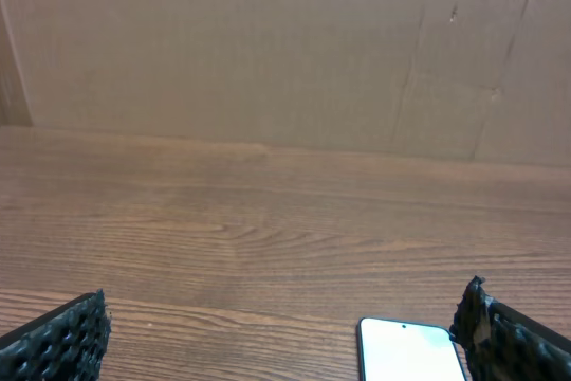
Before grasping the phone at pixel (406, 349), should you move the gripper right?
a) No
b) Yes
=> b) Yes
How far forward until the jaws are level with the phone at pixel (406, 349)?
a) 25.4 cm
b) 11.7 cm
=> b) 11.7 cm
